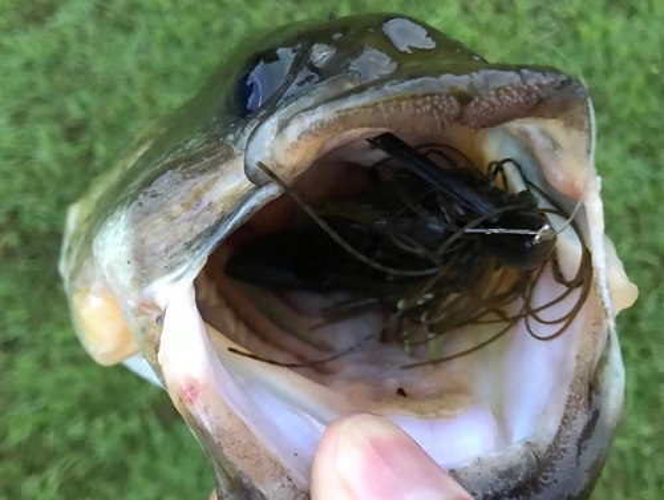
How wide is the fishing lure, so I know how far to open the claw, in inches? Leave out the unit. Answer: 1.7
Quick one: depth of the fishing lure, in inches? Leave out the unit. Answer: 8.2
